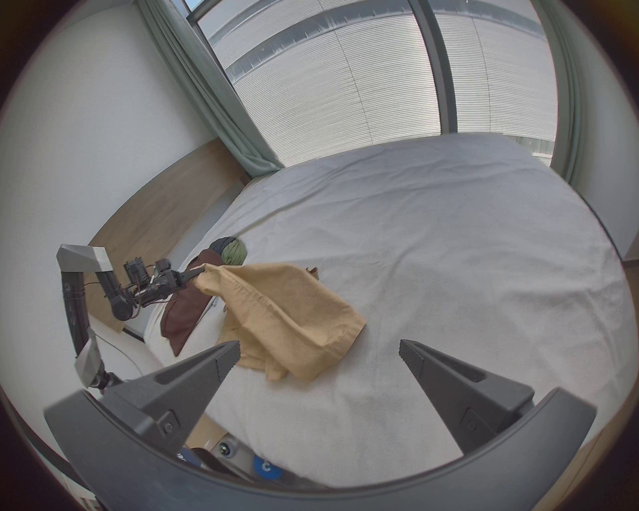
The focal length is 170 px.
In this image, the depth of pixel [245, 183] is roughly 1401 mm.
In this image, the depth of pixel [207, 289] is roughly 388 mm.
In this image, the depth of pixel [233, 109] is roughly 918 mm.
In this image, the depth of pixel [301, 326] is roughly 317 mm.
In this image, the depth of pixel [424, 225] is roughly 406 mm.
